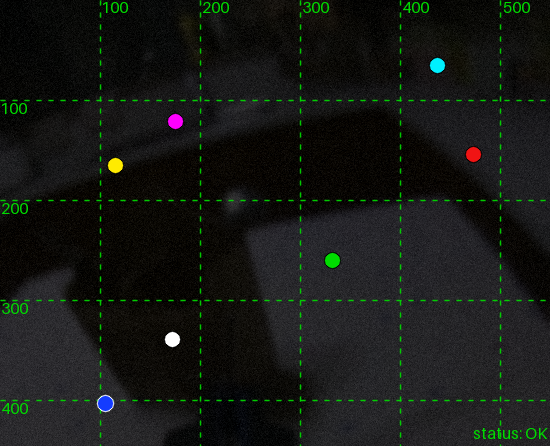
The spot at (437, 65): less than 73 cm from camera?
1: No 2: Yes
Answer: 1
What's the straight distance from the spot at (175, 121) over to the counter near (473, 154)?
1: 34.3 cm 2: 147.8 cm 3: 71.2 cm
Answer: 2
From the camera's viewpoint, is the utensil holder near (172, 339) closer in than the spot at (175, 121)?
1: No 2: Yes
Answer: 2
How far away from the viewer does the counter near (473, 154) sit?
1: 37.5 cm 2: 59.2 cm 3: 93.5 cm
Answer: 2
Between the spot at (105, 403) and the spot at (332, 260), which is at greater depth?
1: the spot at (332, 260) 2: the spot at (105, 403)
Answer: 1
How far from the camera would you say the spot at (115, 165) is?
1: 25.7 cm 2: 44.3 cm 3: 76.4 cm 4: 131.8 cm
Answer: 4
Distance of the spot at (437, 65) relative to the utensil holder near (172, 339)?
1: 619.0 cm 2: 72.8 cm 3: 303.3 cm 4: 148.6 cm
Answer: 4
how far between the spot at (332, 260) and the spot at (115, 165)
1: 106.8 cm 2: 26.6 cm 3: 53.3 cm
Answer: 1
